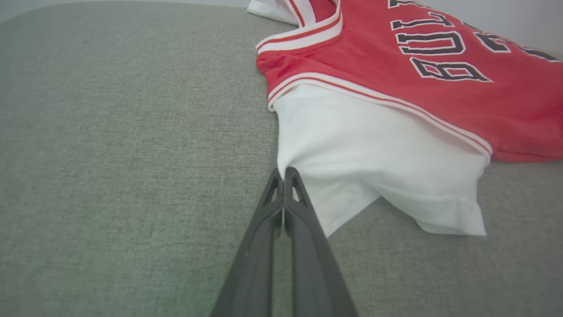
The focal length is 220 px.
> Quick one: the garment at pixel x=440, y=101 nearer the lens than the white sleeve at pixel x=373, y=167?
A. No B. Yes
A
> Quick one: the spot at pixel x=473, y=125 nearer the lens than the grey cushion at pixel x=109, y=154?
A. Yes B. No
B
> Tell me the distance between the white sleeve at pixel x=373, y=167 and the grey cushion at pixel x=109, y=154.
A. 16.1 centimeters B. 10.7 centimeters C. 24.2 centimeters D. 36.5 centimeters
A
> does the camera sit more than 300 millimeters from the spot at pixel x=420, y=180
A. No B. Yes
A
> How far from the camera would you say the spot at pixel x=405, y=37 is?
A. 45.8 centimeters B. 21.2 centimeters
B
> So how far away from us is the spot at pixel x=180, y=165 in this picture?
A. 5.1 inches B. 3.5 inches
A
